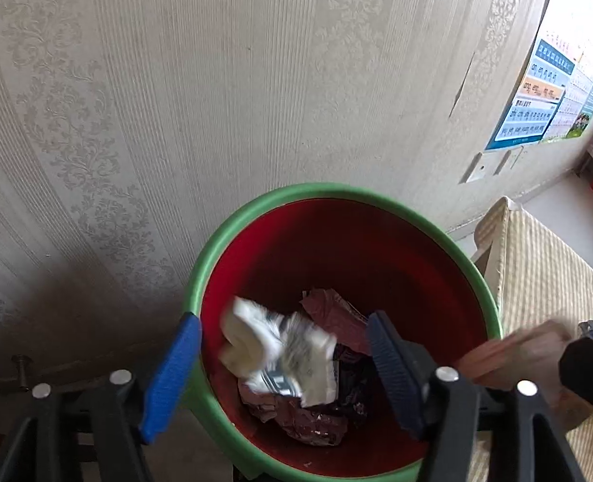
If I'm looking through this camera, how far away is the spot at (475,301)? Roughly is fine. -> 22 cm.
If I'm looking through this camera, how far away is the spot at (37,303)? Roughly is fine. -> 29 cm.
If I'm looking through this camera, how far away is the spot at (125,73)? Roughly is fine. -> 17 cm.
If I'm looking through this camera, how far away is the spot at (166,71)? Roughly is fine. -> 19 cm.
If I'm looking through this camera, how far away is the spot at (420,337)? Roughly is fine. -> 29 cm.
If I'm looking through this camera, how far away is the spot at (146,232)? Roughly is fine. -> 31 cm.
